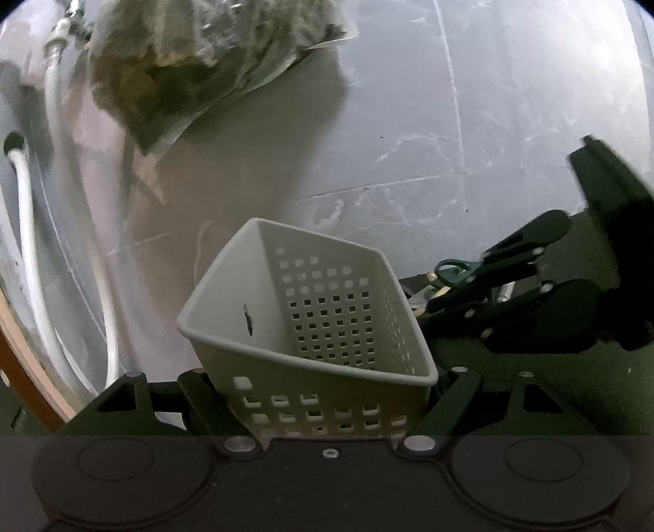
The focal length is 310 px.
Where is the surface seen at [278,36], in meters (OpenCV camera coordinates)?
(-0.045, -0.212, 0.201)

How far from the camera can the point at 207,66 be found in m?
0.187

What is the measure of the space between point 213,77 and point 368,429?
0.882ft

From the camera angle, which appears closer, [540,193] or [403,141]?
[403,141]

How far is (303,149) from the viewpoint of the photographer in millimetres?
363

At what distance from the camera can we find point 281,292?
17.4cm

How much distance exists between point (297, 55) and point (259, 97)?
3.42 inches

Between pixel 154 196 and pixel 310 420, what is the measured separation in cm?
38.9

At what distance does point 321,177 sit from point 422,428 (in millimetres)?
361

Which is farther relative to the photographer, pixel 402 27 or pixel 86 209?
pixel 86 209

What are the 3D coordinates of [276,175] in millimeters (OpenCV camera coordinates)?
(-70, -134, 374)

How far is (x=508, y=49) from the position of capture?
0.311m

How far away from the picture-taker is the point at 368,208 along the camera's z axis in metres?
0.407

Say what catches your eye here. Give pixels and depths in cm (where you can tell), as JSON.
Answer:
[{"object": "grey floor", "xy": [409, 123], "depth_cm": 36.1}, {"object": "white hose", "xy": [29, 229]}, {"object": "white perforated basket", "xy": [311, 319]}]

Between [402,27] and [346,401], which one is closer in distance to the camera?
[346,401]

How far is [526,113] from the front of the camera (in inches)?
14.16

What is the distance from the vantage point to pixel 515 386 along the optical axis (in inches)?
3.04

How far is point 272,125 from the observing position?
0.345 m
